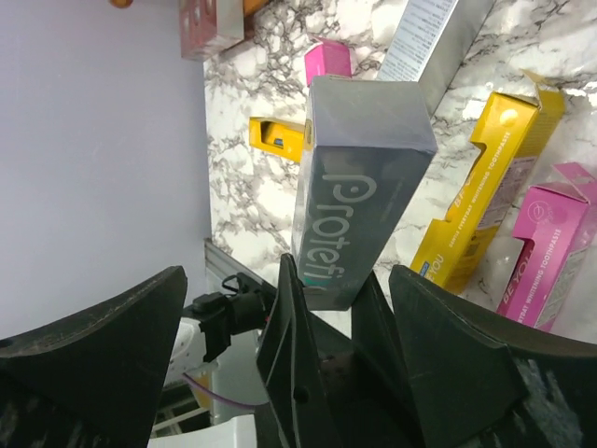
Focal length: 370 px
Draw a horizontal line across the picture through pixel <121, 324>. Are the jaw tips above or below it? Above.
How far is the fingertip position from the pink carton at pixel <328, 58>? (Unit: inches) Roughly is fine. 11 inches.
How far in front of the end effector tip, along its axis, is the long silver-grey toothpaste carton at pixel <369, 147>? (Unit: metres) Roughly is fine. 0.01 metres.
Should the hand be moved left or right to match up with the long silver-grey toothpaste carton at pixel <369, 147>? Right.
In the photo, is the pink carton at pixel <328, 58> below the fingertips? No.
